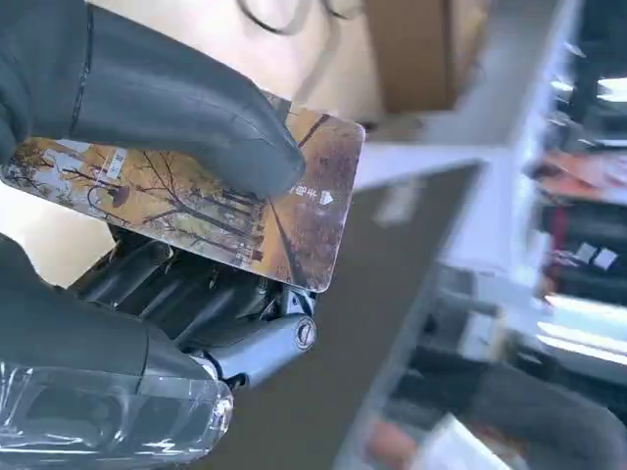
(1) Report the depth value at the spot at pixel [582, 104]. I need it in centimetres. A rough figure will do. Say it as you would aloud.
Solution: Sixty-nine centimetres.
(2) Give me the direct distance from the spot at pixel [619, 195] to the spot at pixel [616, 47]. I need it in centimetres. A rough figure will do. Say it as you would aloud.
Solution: Twenty-five centimetres.
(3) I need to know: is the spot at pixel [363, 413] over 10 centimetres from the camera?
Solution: Yes.
